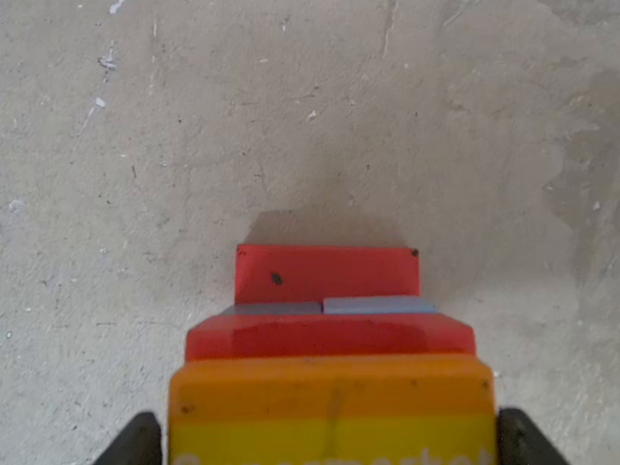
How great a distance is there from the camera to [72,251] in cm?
18.7

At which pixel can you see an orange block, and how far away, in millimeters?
(332, 383), 88 millimeters

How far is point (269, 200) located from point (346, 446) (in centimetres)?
11.1

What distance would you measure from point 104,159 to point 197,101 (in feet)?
0.127

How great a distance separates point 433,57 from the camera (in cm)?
18.7

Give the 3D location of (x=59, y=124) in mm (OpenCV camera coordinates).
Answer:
(-92, -38, 189)

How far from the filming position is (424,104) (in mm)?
187

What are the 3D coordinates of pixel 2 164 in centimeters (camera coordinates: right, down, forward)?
(-11.1, -2.4, 18.8)

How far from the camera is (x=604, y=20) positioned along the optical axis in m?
0.187

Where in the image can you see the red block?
(328,336)

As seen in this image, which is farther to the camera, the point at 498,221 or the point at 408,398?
the point at 498,221

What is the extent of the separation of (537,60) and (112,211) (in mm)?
166

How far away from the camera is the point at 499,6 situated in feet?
0.615

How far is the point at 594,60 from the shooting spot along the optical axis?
0.186m

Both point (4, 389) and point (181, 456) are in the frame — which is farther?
point (4, 389)

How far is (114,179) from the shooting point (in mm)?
188

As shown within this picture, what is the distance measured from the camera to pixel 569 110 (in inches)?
7.32

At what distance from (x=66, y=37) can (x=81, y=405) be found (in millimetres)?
123
